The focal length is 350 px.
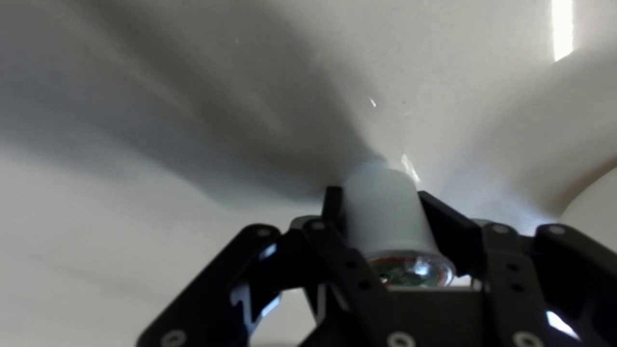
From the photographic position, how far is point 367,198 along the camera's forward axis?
0.482 ft

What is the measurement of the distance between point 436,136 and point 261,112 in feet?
0.250

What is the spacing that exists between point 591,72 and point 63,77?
0.190 meters

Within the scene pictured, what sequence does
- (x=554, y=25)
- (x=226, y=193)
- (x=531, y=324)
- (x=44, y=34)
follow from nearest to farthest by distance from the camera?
1. (x=531, y=324)
2. (x=44, y=34)
3. (x=554, y=25)
4. (x=226, y=193)

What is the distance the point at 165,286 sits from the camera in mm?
199

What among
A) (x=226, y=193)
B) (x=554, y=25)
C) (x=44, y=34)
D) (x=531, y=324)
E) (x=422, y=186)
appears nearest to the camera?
(x=531, y=324)

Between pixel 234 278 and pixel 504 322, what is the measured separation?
0.065m

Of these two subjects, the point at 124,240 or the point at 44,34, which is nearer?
the point at 44,34

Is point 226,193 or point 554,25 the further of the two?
point 226,193

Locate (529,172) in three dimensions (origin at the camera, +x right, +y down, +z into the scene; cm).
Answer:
(11.3, -0.1, 18.4)

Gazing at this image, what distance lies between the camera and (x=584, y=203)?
0.637 ft

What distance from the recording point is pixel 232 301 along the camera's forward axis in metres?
0.091

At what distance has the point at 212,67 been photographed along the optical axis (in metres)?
0.111

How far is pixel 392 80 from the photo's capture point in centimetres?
12.7

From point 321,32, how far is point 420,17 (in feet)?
0.104

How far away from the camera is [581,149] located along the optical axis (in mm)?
177

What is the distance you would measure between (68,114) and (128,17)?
4.1 cm

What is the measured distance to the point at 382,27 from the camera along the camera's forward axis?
0.368 feet

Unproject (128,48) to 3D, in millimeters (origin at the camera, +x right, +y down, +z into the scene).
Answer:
(-53, -37, 103)

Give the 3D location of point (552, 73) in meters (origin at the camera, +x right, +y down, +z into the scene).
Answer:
(0.094, -0.040, 0.139)

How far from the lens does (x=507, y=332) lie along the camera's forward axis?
0.233 feet

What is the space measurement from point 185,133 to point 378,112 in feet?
0.238
